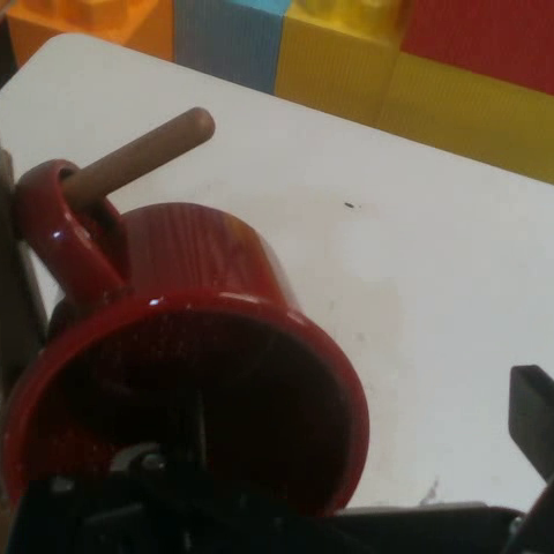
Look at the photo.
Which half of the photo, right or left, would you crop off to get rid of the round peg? left
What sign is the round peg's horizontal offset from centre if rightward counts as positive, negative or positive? negative
